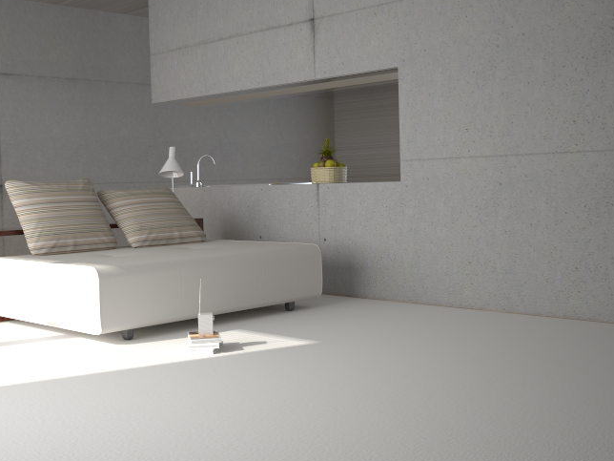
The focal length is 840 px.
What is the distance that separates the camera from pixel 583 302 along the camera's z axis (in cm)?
605

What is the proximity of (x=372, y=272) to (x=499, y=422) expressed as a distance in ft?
12.5

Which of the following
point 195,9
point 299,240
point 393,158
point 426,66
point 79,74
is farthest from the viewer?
point 393,158

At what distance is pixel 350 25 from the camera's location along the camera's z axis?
735cm

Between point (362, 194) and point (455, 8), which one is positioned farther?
point (362, 194)

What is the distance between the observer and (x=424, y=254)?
696cm

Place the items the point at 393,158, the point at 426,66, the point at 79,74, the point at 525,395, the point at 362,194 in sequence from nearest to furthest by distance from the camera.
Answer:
the point at 525,395 → the point at 426,66 → the point at 362,194 → the point at 79,74 → the point at 393,158

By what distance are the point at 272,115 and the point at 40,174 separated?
3764 millimetres

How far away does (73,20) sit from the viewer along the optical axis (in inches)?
380

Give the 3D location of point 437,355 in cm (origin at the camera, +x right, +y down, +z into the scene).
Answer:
(75, 73, 495)

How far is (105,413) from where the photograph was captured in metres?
3.83

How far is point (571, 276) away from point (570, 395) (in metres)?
2.25

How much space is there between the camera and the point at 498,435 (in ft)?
11.2

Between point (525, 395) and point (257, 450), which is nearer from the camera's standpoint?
point (257, 450)

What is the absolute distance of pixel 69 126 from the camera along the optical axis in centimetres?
964

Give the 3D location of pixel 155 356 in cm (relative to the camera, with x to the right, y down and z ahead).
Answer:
(-92, 76, 509)

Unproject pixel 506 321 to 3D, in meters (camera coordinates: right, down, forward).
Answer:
(1.42, 0.64, 6.08)

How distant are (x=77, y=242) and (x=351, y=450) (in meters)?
4.04

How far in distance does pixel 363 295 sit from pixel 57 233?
2.67 metres

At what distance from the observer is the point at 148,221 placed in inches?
281

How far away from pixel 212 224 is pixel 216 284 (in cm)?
277

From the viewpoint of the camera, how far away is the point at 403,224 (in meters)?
7.09

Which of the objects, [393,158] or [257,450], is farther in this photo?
[393,158]
